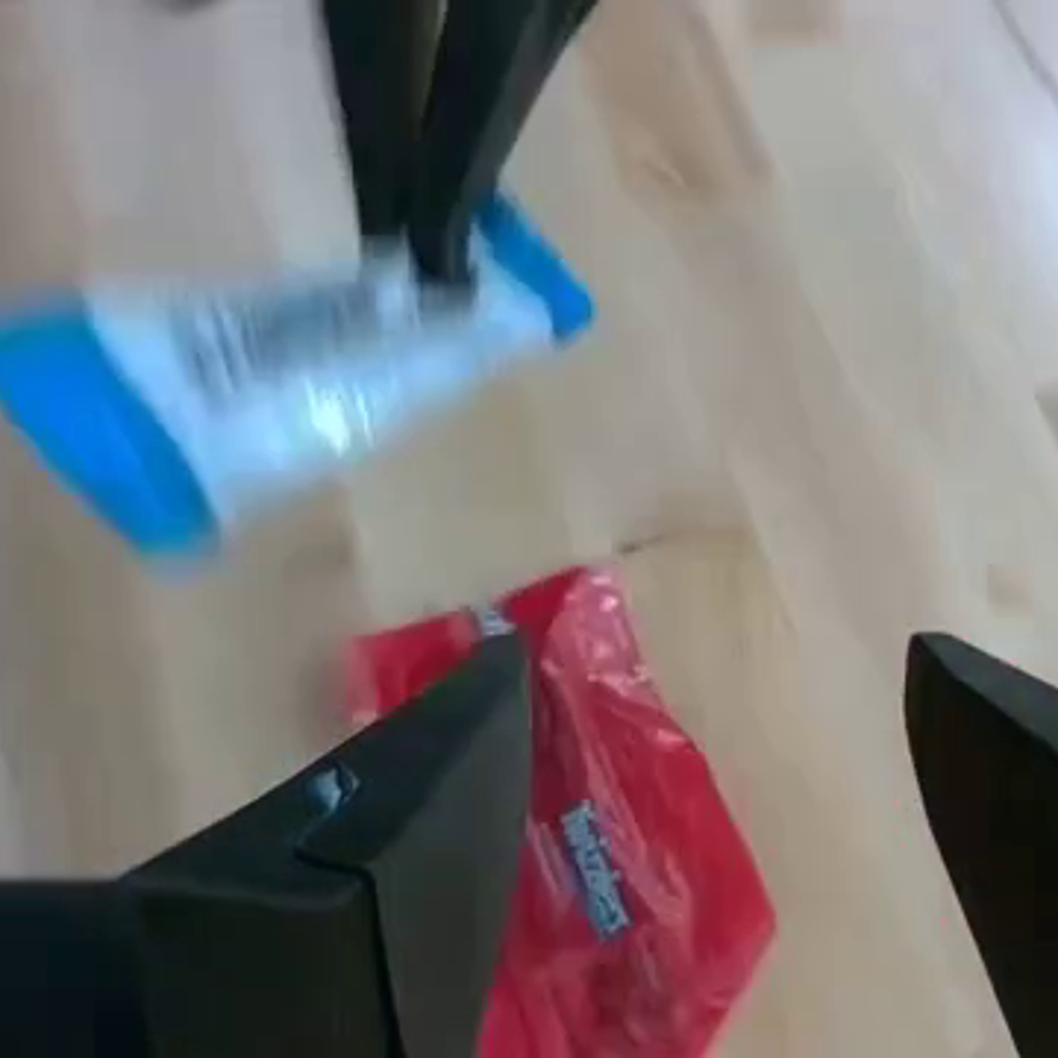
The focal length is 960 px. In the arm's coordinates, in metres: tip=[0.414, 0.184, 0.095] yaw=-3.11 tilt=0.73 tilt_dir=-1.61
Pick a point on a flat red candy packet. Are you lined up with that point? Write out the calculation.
Flat red candy packet: pixel (598, 809)
Going straight down, the gripper lands at: (675, 783)
Offset right in the picture ≈ -0.015 m
Offset up in the picture ≈ -0.006 m
Picture right, in the arm's axes = (cos(yaw), sin(yaw)) = (cos(-3.11), sin(-3.11)) = (-1.000, -0.032)
Picture up, in the arm's axes = (-sin(yaw), cos(yaw)) = (0.032, -1.000)
Move = offset right × picture right + offset up × picture up = -0.015 × (-1.000, -0.032) + (-0.006) × (0.032, -1.000) = (0.015, 0.006) m
New position = tip + move = (0.414, 0.184) + (0.015, 0.006) = (0.429, 0.190) m
Distance to move = √(0.015² + 0.006²) = 0.016 m
Lined up (within 0.02 m)? 0.016 < 0.02, so yes
